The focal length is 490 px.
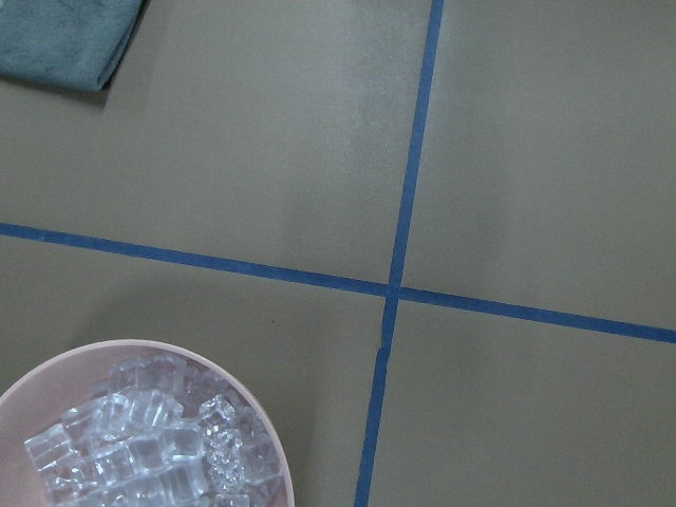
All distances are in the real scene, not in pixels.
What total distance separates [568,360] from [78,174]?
0.424 meters

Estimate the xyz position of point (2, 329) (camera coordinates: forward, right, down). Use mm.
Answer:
(392, -271, 62)

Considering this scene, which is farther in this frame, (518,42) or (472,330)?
(518,42)

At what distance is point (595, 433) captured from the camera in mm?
369

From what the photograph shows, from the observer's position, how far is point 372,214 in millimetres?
397

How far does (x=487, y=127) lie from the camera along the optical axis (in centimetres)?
40.5

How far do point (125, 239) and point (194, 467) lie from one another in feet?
0.623

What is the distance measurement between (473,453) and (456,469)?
0.017 meters

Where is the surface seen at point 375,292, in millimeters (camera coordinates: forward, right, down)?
(388, 29, 32)

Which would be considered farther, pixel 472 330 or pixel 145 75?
pixel 145 75

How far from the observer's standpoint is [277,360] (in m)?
0.382

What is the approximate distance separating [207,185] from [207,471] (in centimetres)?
21.8

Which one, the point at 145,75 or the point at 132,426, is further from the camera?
the point at 145,75

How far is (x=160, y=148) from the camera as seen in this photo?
411 mm

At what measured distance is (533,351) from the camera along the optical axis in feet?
1.243

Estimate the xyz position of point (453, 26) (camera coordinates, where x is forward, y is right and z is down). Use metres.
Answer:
(0.419, 0.098, -0.193)

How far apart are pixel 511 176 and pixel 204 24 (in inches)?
11.57

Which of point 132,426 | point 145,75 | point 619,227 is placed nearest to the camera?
point 132,426

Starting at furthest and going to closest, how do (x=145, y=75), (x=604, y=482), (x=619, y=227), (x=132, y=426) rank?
(x=145, y=75)
(x=619, y=227)
(x=604, y=482)
(x=132, y=426)

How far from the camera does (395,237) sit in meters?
0.394

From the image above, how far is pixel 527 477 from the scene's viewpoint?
365 mm

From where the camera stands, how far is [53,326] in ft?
1.283

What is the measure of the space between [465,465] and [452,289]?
132 mm
